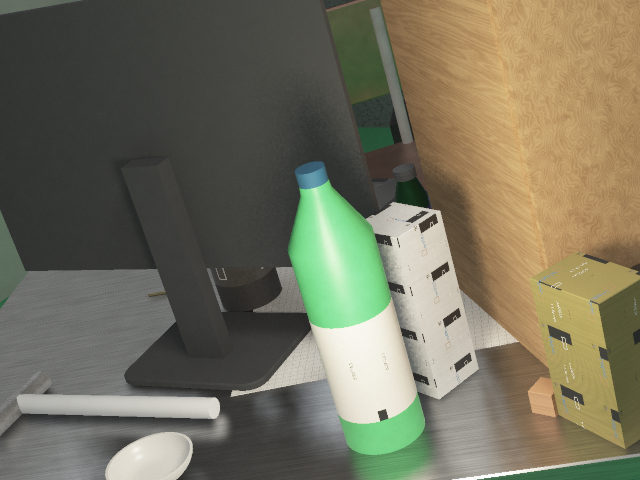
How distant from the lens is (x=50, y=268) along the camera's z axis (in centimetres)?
155.3

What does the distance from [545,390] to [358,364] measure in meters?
0.20

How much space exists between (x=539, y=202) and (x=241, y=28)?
14.61 inches

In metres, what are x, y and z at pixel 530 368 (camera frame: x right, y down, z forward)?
(0.233, 0.142, 1.260)

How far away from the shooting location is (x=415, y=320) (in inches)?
47.77

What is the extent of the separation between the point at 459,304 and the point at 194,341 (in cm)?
38.1

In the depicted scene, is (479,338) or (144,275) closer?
(479,338)

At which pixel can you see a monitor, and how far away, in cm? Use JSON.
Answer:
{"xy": [175, 158], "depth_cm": 135.7}

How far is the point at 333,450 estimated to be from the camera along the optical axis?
1218 mm

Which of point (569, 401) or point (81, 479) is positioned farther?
point (81, 479)

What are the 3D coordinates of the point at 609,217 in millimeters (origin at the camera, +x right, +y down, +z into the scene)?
(292, -23, 1151)

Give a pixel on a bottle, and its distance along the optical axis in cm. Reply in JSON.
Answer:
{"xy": [353, 318], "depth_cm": 112.3}

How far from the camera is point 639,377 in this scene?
3.533ft

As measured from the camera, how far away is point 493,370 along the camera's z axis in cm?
127.6

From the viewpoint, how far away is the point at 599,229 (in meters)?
1.15

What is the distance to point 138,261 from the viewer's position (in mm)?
1470

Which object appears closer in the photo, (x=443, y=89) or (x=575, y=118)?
(x=575, y=118)

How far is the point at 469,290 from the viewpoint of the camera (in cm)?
143.0

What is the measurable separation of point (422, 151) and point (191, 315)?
0.35m
